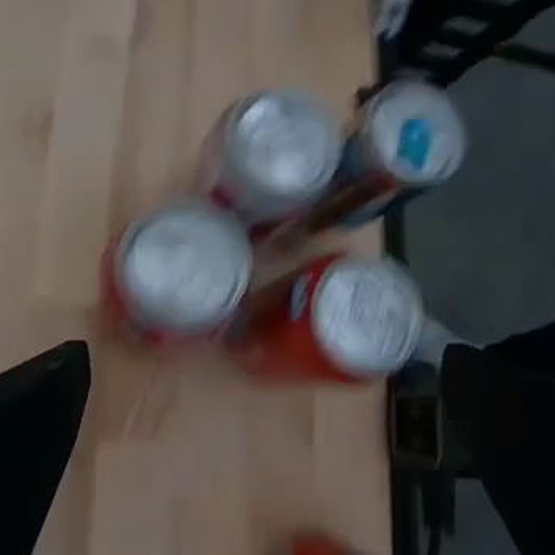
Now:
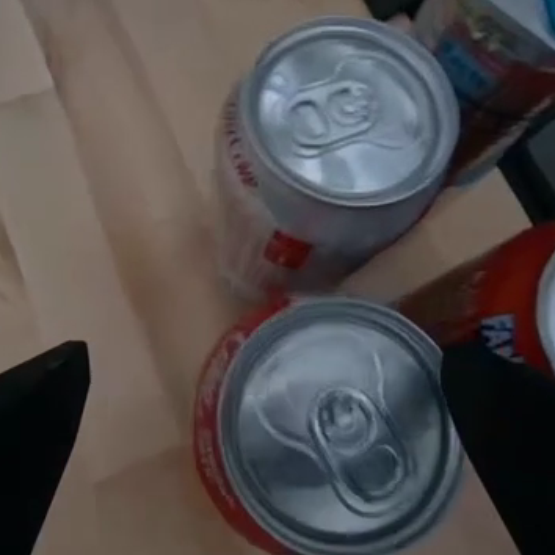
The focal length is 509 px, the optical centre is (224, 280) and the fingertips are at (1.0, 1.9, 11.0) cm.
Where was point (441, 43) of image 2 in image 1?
[351, 136]
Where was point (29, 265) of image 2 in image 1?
[55, 149]
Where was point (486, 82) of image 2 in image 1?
[361, 167]
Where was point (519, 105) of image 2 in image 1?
[373, 189]
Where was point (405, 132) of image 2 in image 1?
[309, 163]
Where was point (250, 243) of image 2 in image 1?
[203, 187]
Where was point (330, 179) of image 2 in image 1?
[259, 167]
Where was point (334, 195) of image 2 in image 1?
[257, 176]
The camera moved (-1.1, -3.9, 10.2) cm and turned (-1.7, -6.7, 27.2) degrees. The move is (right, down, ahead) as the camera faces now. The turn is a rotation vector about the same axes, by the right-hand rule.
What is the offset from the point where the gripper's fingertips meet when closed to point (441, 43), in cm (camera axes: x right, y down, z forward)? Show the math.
Same point in image 1: (351, 136)
Lens distortion: small
With the camera's turn undone = (351, 136) rotated by (1.7, 6.7, -27.2) degrees = (328, 58)
Disparity in x = 328 − 441 = -113 px
Pixels from centre = 328 − 224 = 104 px
Depth = (focal length × move right − pixels from centre × move ahead) ÷ disparity = (509 × (-1.1) − 104 × 10.2) ÷ (-113) = (-559.9 − 1060.8) ÷ (-113) = -1620.7 ÷ (-113) = 14.3 cm
Right of the camera = (x − centre x) × depth ÷ focal length = (441 − 224) × 14.3 ÷ 509 = 6.1 cm
Down from the camera = (y − centre y) × depth ÷ focal length = (43 − 280) × 14.3 ÷ 509 = -6.7 cm
From the fingertips = (right, down, depth) − fingertips = (6.1, -6.7, 14.3) − (1.0, 1.9, 11.0) = (5.1, -8.6, 3.3) cm
Would the fingertips close on that exact spot? no
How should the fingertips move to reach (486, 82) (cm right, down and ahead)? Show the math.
Same point in image 1: (361, 167)
Lens distortion: small
With the camera's turn undone = (361, 167) rotated by (1.7, 6.7, -27.2) degrees = (352, 81)
Disparity in x = 352 − 486 = -134 px
Pixels from centre = 352 − 224 = 128 px
Depth = (focal length × move right − pixels from centre × move ahead) ÷ disparity = (509 × (-1.1) − 128 × 10.2) ÷ (-134) = (-559.9 − 1305.6) ÷ (-134) = -1865.5 ÷ (-134) = 13.9 cm
Right of the camera = (x − centre x) × depth ÷ focal length = (486 − 224) × 13.9 ÷ 509 = 7.2 cm
Down from the camera = (y − centre y) × depth ÷ focal length = (82 − 280) × 13.9 ÷ 509 = -5.4 cm
From the fingertips = (right, down, depth) − fingertips = (7.2, -5.4, 13.9) − (1.0, 1.9, 11.0) = (6.2, -7.3, 2.9) cm
Would the fingertips close on that exact spot? no
